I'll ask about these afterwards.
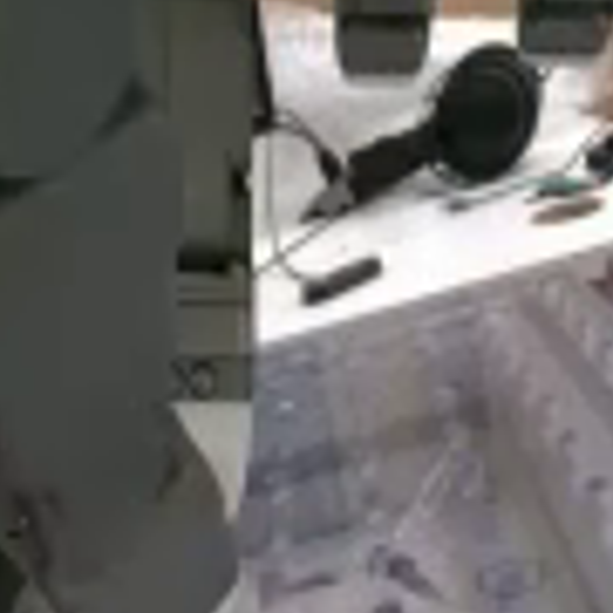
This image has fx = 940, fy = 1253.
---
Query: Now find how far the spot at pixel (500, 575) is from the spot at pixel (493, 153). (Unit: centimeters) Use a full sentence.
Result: The spot at pixel (500, 575) lies at a distance from the spot at pixel (493, 153) of about 76.3 centimeters.
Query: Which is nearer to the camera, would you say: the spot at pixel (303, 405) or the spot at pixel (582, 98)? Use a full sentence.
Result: In the comparison between the spot at pixel (303, 405) and the spot at pixel (582, 98), the closer to the camera is the spot at pixel (303, 405).
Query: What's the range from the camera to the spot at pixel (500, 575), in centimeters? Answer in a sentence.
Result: The camera's distance to the spot at pixel (500, 575) comes out to 18.4 centimeters.
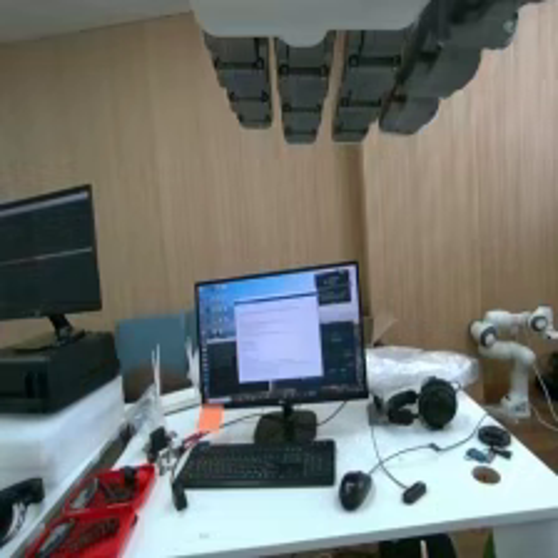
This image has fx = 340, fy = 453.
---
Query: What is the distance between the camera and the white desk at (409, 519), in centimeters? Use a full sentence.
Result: From where the picture was taken, the white desk at (409, 519) is about 73.4 centimeters away.
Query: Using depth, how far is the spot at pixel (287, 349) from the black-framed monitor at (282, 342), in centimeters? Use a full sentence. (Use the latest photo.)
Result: Taking depth into account, the spot at pixel (287, 349) and the black-framed monitor at (282, 342) are 2.4 centimeters apart.
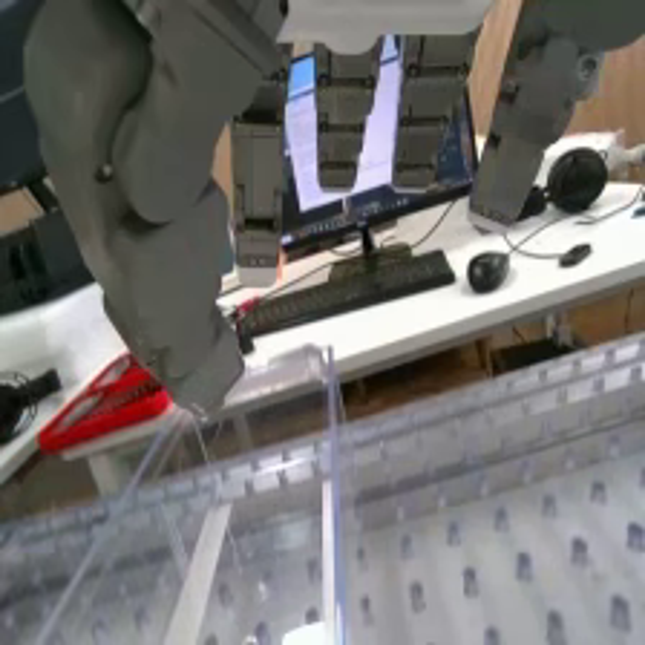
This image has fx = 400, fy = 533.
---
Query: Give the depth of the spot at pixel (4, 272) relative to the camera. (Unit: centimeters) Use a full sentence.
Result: The camera is separated from the spot at pixel (4, 272) by 89.3 centimeters.
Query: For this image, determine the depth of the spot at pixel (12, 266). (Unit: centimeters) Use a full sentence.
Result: The distance between the lens and the spot at pixel (12, 266) is 88.5 centimeters.
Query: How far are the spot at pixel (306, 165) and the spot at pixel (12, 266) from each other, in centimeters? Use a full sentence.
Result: The spot at pixel (12, 266) lies at a distance from the spot at pixel (306, 165) of about 68.8 centimeters.
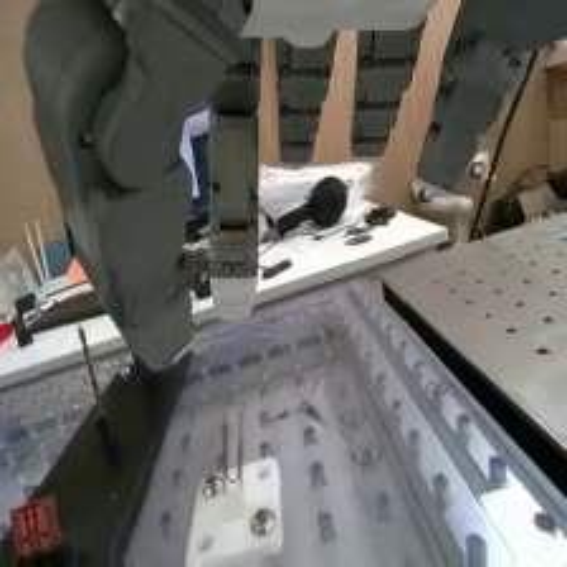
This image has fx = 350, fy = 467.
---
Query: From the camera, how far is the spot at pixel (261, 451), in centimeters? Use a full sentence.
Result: Relative to the camera, the spot at pixel (261, 451) sits at a depth of 18.8 centimeters.
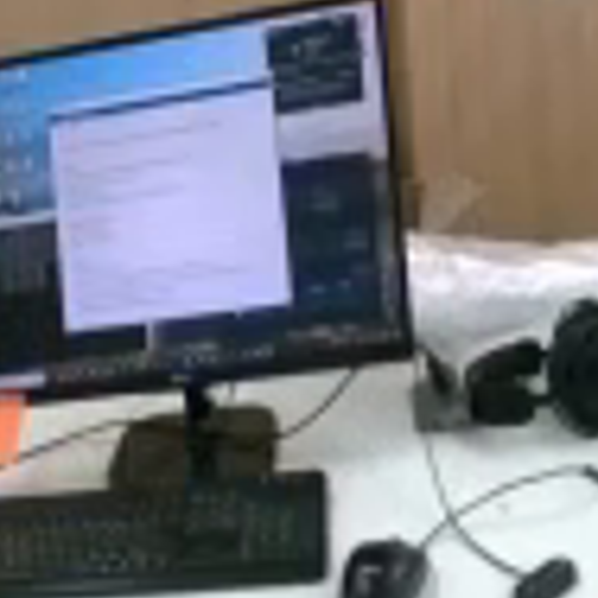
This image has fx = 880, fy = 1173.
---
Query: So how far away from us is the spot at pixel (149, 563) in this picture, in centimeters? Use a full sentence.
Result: From the lens, the spot at pixel (149, 563) is about 86.8 centimeters away.
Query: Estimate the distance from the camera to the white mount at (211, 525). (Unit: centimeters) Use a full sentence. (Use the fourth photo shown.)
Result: As far as I can tell, the white mount at (211, 525) is 14.8 centimeters from the camera.
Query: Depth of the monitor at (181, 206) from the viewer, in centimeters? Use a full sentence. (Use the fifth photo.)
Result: As far as I can tell, the monitor at (181, 206) is 102.3 centimeters from the camera.
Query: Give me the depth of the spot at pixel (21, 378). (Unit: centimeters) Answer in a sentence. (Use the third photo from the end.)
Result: The camera's distance to the spot at pixel (21, 378) comes out to 84.4 centimeters.
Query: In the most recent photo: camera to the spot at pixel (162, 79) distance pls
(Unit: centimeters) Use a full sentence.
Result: The spot at pixel (162, 79) is at a depth of 101.5 centimeters.
